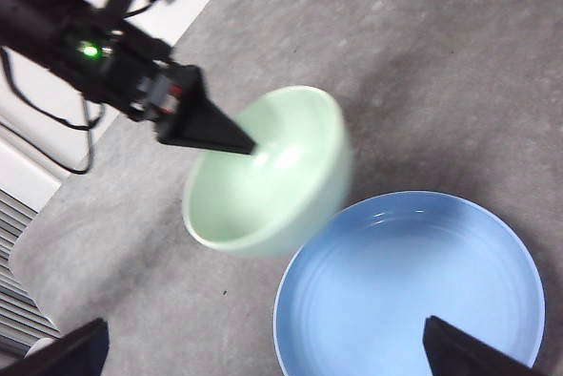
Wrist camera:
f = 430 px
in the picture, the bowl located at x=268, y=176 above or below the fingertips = above
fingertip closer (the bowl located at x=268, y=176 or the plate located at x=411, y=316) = the plate
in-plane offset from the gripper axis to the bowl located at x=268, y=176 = right 0.1 inches, down 1.1 inches
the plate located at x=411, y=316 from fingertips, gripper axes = right 4.4 inches, down 4.4 inches, forward 7.1 inches
